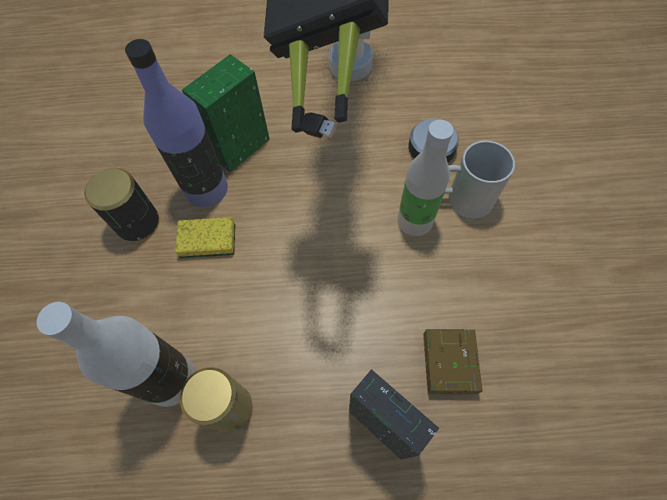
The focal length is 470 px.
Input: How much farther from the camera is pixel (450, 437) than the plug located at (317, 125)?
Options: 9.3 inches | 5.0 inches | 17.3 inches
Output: 9.3 inches
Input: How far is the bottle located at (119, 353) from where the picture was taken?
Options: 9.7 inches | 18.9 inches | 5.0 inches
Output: 18.9 inches
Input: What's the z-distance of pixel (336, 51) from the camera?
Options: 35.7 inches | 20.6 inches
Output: 35.7 inches
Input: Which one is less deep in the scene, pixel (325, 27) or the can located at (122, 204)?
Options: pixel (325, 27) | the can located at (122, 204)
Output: pixel (325, 27)
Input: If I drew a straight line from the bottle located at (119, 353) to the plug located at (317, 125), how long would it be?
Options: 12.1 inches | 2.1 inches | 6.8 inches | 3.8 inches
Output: 12.1 inches
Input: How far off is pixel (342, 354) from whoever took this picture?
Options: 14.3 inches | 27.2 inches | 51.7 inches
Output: 27.2 inches
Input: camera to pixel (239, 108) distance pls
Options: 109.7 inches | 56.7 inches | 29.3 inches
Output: 29.3 inches
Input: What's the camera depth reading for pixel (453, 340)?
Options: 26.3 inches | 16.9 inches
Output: 26.3 inches
